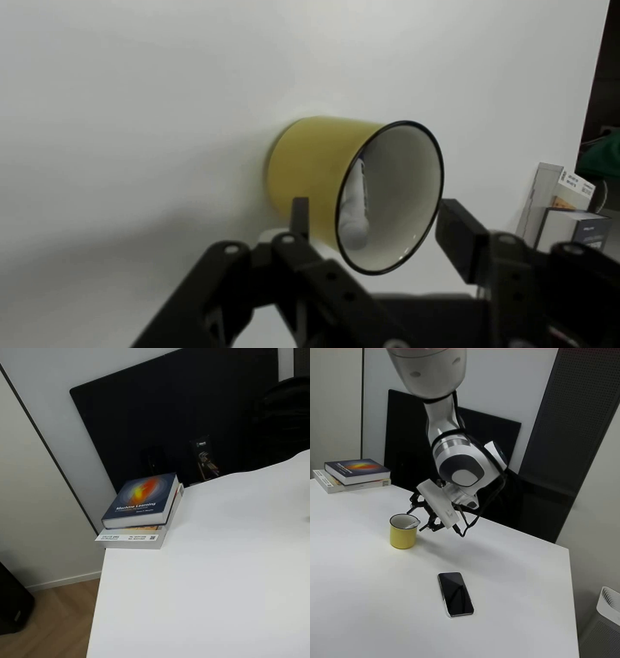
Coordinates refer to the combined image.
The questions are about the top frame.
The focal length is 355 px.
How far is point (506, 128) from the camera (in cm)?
45.9
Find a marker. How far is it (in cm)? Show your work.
Location: (354, 205)
Edge pixels: (340, 203), (365, 203)
Apparent span = 365 - 340 = 25 px
Real span: about 1.3 cm
Distance = focal length * real span / apparent span = 355 * 1.3 / 25 = 18.5 cm
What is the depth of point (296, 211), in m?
0.147
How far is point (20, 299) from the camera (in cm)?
18.3
